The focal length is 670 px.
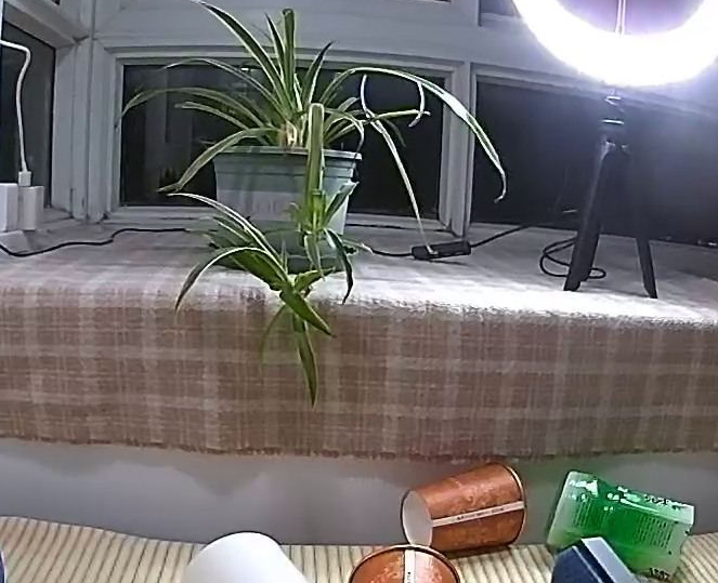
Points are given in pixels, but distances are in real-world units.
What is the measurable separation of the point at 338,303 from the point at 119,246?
1.136ft

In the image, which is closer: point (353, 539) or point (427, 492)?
point (427, 492)

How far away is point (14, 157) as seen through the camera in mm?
837

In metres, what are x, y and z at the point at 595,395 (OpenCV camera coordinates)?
(0.208, 0.086, 0.553)

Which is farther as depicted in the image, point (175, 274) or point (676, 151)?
point (676, 151)

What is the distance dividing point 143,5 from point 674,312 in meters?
1.052

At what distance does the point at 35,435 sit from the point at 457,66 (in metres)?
1.033

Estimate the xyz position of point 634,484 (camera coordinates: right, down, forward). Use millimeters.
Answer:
(265, 174, 576)

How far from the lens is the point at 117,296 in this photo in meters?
0.496

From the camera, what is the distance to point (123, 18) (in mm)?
1135

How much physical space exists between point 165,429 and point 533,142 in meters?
1.040

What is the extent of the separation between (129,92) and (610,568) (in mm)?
1287

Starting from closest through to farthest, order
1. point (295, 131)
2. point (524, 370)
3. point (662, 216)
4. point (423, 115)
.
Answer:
point (524, 370) < point (295, 131) < point (423, 115) < point (662, 216)

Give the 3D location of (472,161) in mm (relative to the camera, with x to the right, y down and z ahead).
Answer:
(223, -253, 1271)

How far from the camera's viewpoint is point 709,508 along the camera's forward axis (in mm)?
591

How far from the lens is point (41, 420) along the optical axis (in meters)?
0.501

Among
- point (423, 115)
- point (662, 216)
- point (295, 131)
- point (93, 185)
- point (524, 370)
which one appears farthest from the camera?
point (662, 216)

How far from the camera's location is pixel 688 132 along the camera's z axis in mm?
1358

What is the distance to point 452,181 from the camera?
4.192 ft

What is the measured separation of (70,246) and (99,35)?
2.027 ft

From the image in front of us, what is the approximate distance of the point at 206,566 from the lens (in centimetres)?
35.3

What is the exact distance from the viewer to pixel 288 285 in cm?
45.0

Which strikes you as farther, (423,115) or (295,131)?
(423,115)
